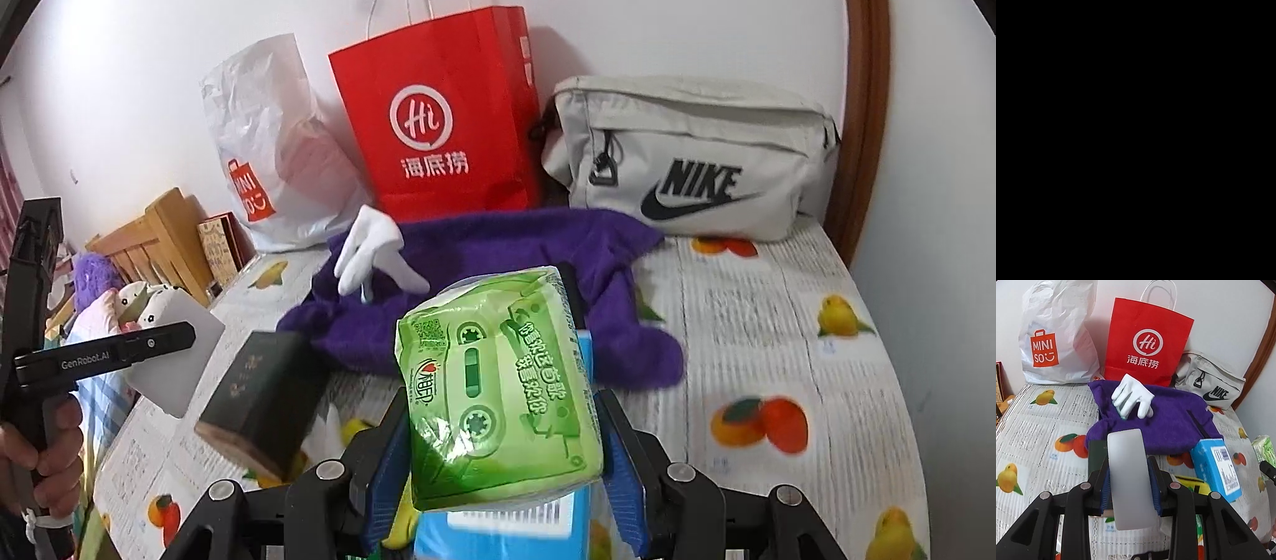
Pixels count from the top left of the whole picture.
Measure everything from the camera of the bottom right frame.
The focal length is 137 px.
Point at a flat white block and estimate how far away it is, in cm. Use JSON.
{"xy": [1130, 474], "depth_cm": 9.6}
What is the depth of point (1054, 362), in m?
0.284
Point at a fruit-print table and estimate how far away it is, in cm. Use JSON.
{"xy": [1026, 426], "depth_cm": 25.9}
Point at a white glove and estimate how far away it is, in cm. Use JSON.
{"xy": [1131, 400], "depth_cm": 29.7}
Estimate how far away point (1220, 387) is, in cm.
42.0
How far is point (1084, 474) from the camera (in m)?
0.231
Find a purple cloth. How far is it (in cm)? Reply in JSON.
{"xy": [1172, 421], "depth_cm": 36.6}
